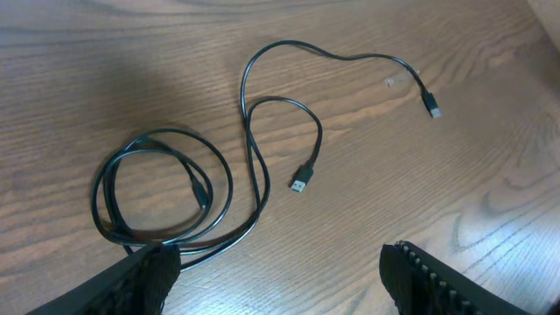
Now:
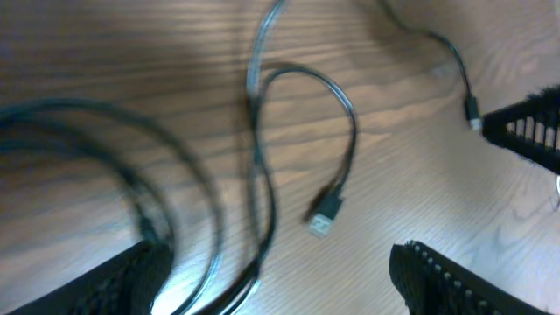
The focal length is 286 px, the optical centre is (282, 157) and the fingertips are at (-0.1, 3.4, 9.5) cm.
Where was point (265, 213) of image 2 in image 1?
[262, 181]
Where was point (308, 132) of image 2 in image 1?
[286, 133]
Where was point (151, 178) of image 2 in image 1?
[195, 162]
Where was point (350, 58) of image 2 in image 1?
[312, 85]
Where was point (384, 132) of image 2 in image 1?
[346, 128]
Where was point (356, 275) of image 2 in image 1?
[336, 221]
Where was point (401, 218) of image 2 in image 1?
[371, 184]
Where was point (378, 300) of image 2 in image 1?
[358, 241]
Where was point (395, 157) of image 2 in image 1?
[358, 143]
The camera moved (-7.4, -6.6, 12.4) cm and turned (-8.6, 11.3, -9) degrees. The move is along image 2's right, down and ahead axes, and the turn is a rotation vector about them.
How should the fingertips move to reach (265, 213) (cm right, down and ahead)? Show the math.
Match in image 1: (262, 181)
Lens distortion: small
With the camera's turn undone = (262, 181) rotated by (8.6, -11.3, 9) degrees = (204, 130)
Shift in y = 130 − 213 = -83 px
Pixels from centre = 130 − 157 = -27 px
Depth = (focal length × move down − pixels from centre × move ahead) ÷ shift = (286 × (-6.6) − (-27) × 12.4) ÷ (-83) = (-1887.6 − (-334.8)) ÷ (-83) = -1552.8 ÷ (-83) = 18.7 cm
Right of the camera = (x − centre x) × depth ÷ focal length = (265 − 282) × 18.7 ÷ 286 = -1.1 cm
Down from the camera = (y − centre y) × depth ÷ focal length = (213 − 157) × 18.7 ÷ 286 = 3.7 cm
Offset = (right, down, depth) − fingertips = (-1.1, 3.7, 18.7) − (-0.1, 3.4, 9.5) = (-1.0, 0.3, 9.2) cm
Is that point where the fingertips would close? no
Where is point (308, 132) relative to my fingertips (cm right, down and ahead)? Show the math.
Match in image 1: (286, 133)
Lens distortion: small
With the camera's turn undone = (286, 133) rotated by (8.6, -11.3, 9) degrees = (236, 85)
Shift in x = 236 − 308 = -72 px
Pixels from centre = 236 − 282 = -46 px
Depth = (focal length × move right − pixels from centre × move ahead) ÷ shift = (286 × (-7.4) − (-46) × 12.4) ÷ (-72) = (-2116.4 − (-570.4)) ÷ (-72) = -1546 ÷ (-72) = 21.5 cm
Right of the camera = (x − centre x) × depth ÷ focal length = (308 − 282) × 21.5 ÷ 286 = 2.0 cm
Down from the camera = (y − centre y) × depth ÷ focal length = (132 − 157) × 21.5 ÷ 286 = -1.9 cm
Offset = (right, down, depth) − fingertips = (2.0, -1.9, 21.5) − (-0.1, 3.4, 9.5) = (2.1, -5.3, 12.0) cm
Is that point where the fingertips would close? no
